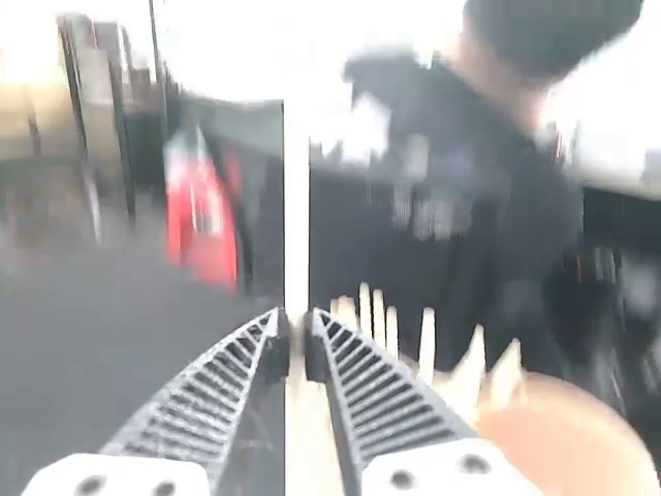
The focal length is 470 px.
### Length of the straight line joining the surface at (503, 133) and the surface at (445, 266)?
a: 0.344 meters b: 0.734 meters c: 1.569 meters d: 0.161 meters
d: 0.161 meters

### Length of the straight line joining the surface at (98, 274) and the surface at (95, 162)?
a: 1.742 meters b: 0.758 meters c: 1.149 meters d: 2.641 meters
a: 1.742 meters

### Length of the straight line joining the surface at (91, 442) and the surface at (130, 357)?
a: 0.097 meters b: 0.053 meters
a: 0.097 meters

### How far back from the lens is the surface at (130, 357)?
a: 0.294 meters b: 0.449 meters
b: 0.449 meters

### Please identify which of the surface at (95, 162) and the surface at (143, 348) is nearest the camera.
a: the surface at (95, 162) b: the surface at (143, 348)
b: the surface at (143, 348)

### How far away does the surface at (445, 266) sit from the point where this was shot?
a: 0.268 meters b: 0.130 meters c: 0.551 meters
c: 0.551 meters

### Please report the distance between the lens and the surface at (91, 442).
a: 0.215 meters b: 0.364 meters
b: 0.364 meters

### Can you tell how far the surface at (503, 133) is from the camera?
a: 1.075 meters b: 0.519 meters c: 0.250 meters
b: 0.519 meters

